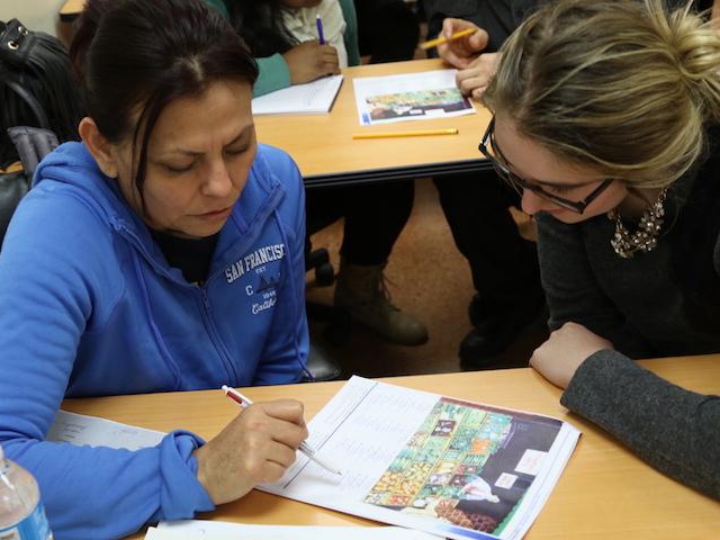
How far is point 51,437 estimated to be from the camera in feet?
3.81

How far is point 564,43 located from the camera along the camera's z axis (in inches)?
41.2

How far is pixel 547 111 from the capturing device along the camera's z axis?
1063 millimetres

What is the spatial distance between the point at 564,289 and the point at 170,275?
65cm

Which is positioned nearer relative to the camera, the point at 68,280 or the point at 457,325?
the point at 68,280

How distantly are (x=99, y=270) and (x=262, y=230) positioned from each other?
0.30 m

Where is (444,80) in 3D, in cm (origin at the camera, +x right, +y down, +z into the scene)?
(23, -51, 230)

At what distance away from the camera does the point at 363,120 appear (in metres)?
2.11

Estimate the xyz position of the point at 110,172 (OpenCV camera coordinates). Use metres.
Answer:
(-0.35, -0.14, 1.22)

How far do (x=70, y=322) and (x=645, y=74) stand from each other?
772mm

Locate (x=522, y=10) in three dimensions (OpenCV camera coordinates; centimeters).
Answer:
(45, -71, 238)

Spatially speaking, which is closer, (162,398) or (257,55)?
(162,398)

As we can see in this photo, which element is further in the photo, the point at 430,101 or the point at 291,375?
the point at 430,101

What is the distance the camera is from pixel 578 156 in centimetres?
107

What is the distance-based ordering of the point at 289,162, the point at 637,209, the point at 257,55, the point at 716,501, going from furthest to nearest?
the point at 257,55 → the point at 289,162 → the point at 637,209 → the point at 716,501

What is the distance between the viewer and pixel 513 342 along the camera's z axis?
8.58 ft

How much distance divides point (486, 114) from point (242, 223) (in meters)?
0.93

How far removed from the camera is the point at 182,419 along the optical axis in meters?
1.20

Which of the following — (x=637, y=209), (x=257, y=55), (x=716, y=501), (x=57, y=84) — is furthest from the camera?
(x=257, y=55)

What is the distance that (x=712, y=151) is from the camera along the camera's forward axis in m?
1.12

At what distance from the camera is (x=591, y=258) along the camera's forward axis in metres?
1.38

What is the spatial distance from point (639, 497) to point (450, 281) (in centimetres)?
199

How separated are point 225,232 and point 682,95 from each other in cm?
68
